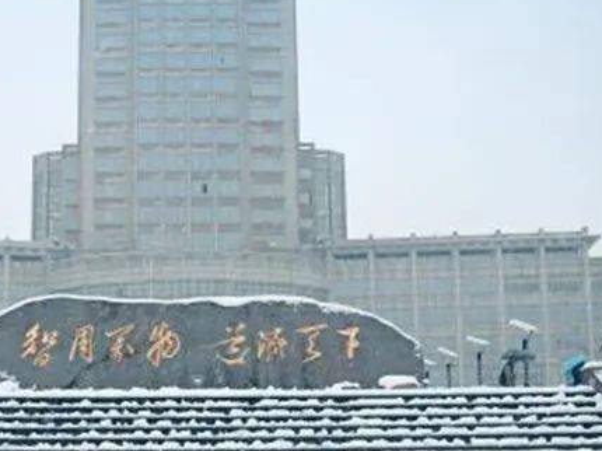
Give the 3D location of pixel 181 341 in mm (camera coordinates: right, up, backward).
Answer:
(-2714, -2620, -20346)

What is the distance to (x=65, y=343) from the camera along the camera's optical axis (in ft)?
65.2

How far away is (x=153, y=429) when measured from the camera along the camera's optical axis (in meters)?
14.2

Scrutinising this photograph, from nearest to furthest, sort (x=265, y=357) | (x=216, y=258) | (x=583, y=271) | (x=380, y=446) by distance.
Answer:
1. (x=380, y=446)
2. (x=265, y=357)
3. (x=216, y=258)
4. (x=583, y=271)

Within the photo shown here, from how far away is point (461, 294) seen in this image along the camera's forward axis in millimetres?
75229

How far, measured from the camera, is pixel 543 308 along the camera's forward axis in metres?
74.9

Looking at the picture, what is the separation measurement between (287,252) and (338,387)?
5444cm

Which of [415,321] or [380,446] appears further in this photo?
[415,321]

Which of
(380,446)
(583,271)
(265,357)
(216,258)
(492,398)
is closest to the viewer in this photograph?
(380,446)

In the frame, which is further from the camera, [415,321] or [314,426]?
[415,321]

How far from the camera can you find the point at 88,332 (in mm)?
20023

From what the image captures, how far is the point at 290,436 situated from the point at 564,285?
64915 millimetres

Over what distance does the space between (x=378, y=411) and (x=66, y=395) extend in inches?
214

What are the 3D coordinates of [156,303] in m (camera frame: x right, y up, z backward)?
(-3.41, -1.83, -21.12)

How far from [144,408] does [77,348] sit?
509 cm

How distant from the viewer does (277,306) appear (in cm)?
2099

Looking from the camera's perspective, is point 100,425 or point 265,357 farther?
point 265,357

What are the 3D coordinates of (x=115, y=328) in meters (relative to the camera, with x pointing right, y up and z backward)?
(-4.20, -2.33, -20.19)

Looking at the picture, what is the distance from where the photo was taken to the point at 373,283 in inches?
2976

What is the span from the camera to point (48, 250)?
74.9m

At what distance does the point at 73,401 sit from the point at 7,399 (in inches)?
45.9

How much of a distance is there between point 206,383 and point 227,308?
1.80 m

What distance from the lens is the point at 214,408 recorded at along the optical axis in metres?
15.4
